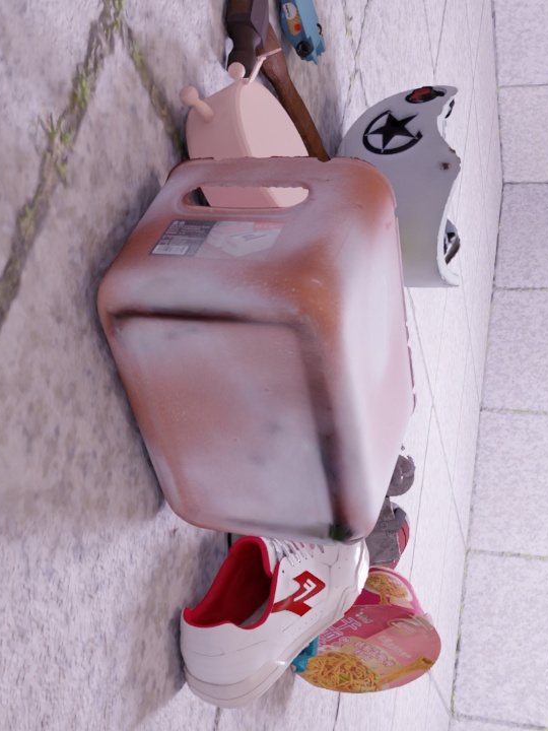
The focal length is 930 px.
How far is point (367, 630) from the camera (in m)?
1.071
